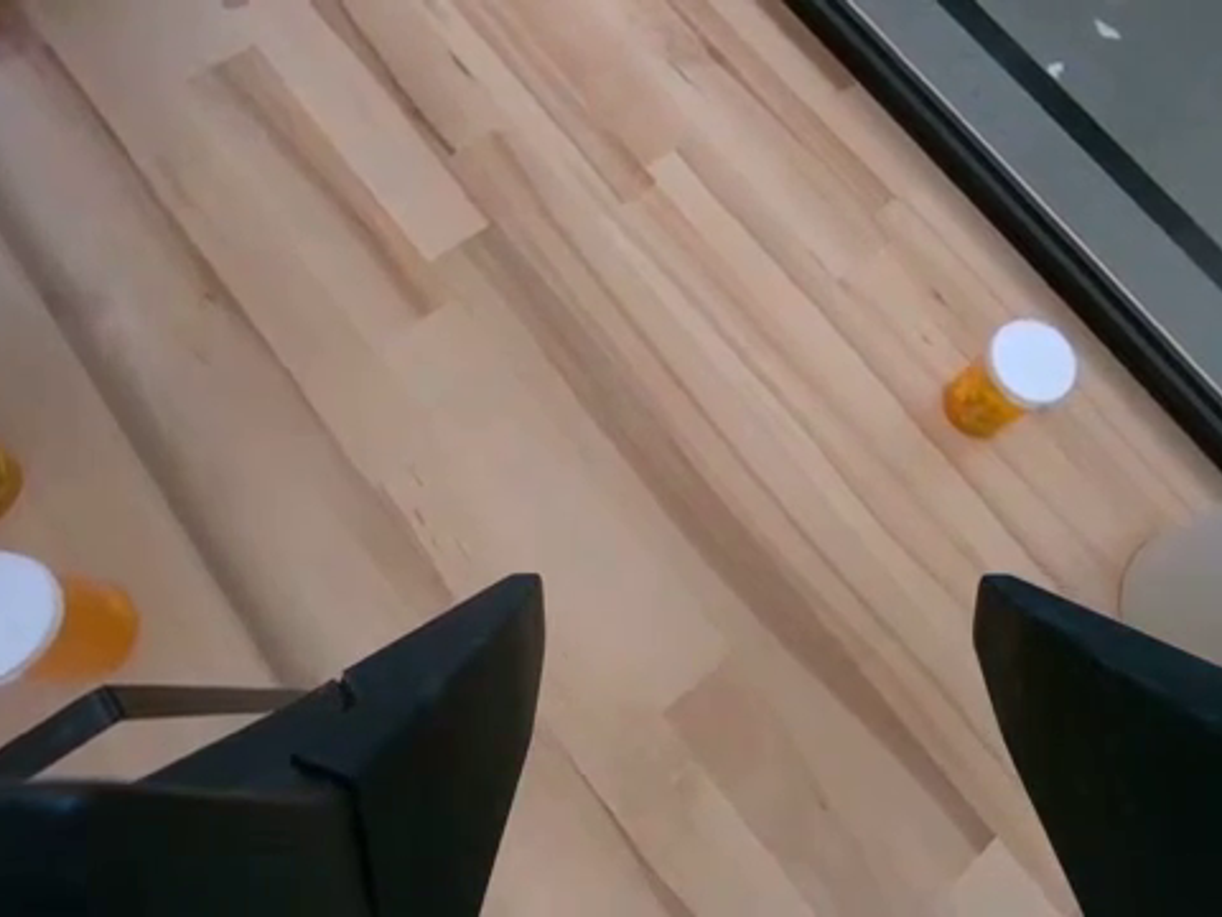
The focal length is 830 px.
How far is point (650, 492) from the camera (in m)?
0.435
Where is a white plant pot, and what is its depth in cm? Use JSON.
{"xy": [1215, 589], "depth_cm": 36.5}
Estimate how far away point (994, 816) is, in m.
0.409
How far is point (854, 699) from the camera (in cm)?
41.7
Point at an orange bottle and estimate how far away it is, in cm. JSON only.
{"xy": [11, 622], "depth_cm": 28.2}
